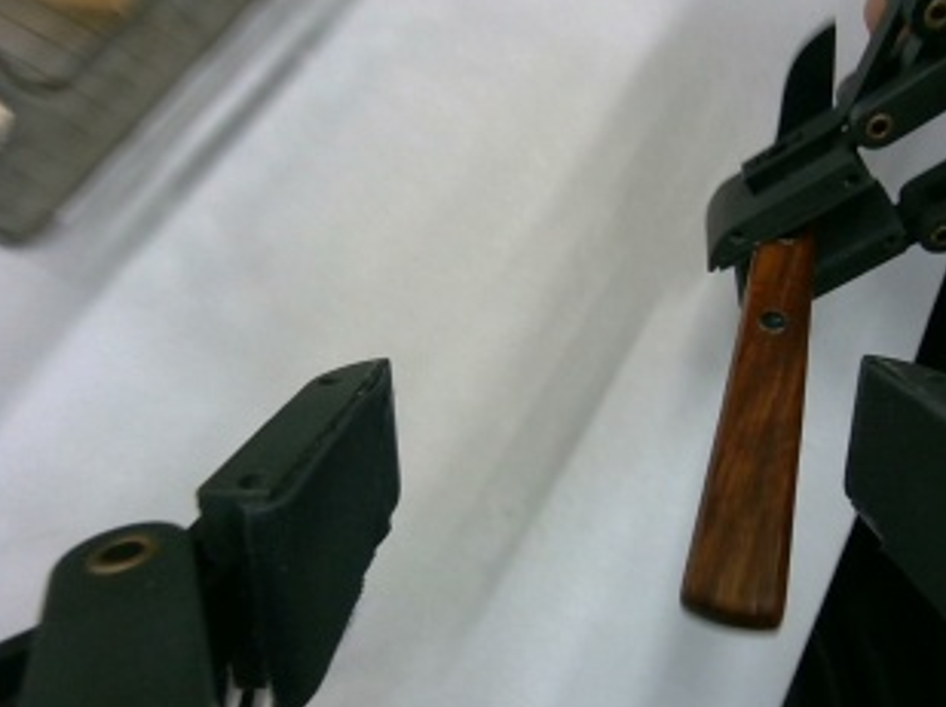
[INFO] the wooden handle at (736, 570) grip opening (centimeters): 1.3
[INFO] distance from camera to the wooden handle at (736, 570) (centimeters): 11.0
